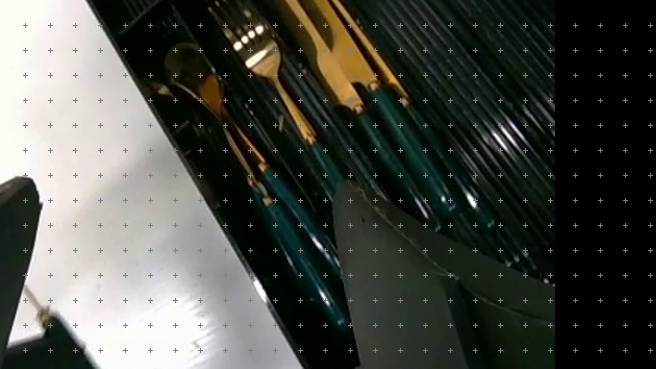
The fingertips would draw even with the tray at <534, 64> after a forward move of 14.2 centimeters.
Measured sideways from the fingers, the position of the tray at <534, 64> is 17.9 centimeters to the right.
